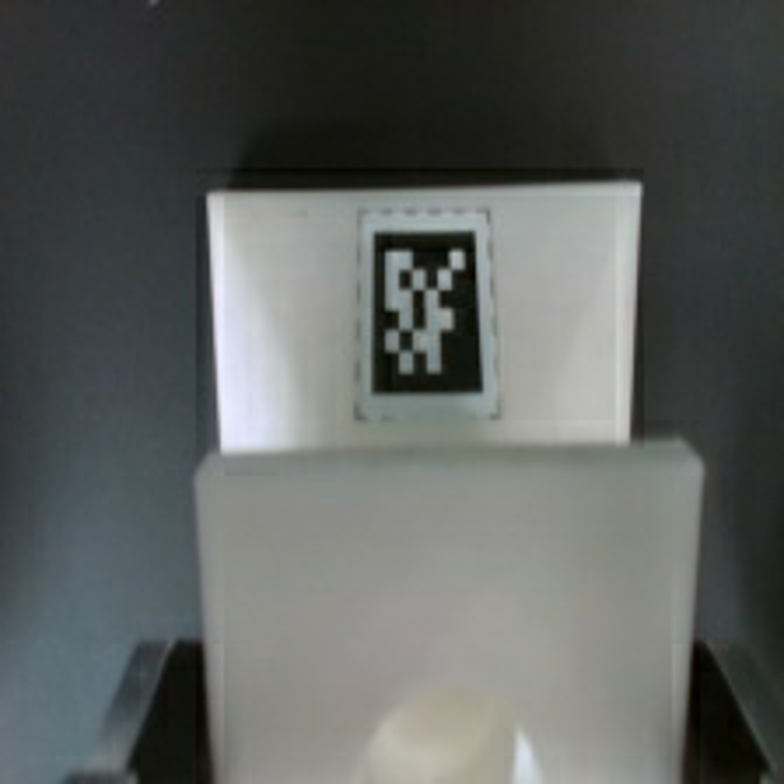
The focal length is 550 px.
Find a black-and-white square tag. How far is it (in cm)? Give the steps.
Pixel: (425, 285)
Edges: (362, 315), (491, 315)
Size in the image = 491 - 362 = 129 px
Real size ≈ 2.6 cm
Distance = focal length × real size / size in the image = 550 × 2.6 / 129 = 11.1 cm
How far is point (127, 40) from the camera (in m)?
0.115
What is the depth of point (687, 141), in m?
0.119
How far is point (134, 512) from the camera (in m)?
0.128
